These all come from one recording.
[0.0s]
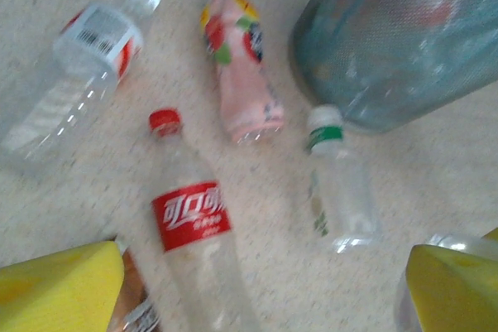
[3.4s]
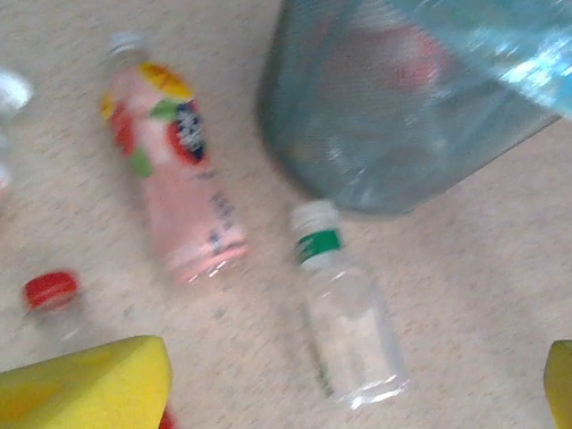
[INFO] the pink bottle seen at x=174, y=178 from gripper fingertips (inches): 10.2
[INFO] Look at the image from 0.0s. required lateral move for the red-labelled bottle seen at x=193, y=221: left
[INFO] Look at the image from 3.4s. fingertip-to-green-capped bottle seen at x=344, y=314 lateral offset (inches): 0.3 to the left
